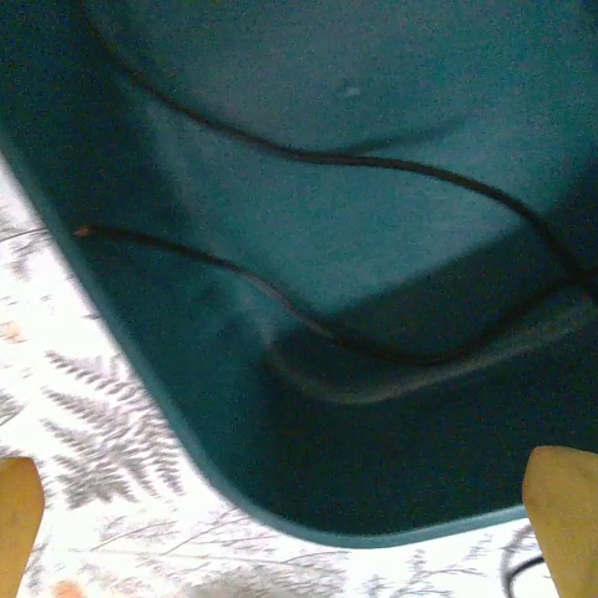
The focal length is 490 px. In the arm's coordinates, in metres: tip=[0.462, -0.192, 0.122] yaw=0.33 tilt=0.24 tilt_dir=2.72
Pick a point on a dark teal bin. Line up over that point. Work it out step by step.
Dark teal bin: at (535, 99)
Where the gripper would land: (323, 317)
Gap right in the picture: about 0.065 m
Gap up in the picture: about 0.076 m
Picture right, in the arm's axes = (cos(yaw), sin(yaw)) = (cos(0.33), sin(0.33)) = (0.946, 0.324)
Picture up, in the arm's axes = (-sin(yaw), cos(yaw)) = (-0.324, 0.946)
Move = gap right * picture right + gap up * picture up = 0.065 * (0.946, 0.324) + 0.076 * (-0.324, 0.946) = (0.037, 0.093) m
New position = tip + move = (0.462, -0.192) + (0.037, 0.093) = (0.499, -0.099) m
Distance to move = sqrt(0.037^2 + 0.093^2) = 0.100 m
Lined up to begin with (within 0.02 m)? 0.100 >= 0.02, so no
